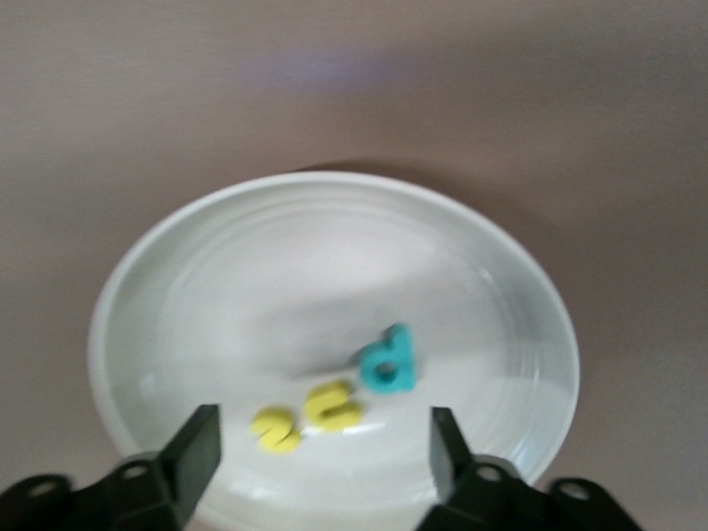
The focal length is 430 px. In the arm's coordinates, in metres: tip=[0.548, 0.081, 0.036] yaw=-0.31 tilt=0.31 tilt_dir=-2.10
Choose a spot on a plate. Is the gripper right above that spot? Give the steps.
Plate: pixel (245, 304)
Going straight down, the gripper lands at: (337, 365)
Gap right in the picture: about -0.039 m
Gap up in the picture: about 0.032 m
Picture right, in the arm's axes = (cos(yaw), sin(yaw)) = (cos(-0.31), sin(-0.31)) = (0.952, -0.305)
Picture up, in the arm's axes = (-sin(yaw), cos(yaw)) = (0.305, 0.952)
Move = gap right * picture right + gap up * picture up = -0.039 * (0.952, -0.305) + 0.032 * (0.305, 0.952) = (-0.027, 0.042) m
Target = tip + move = (0.548, 0.081) + (-0.027, 0.042) = (0.521, 0.123) m
Length of the move = sqrt((-0.027)^2 + 0.042^2) = 0.050 m
Lined up (within 0.02 m)? 0.050 >= 0.02, so no
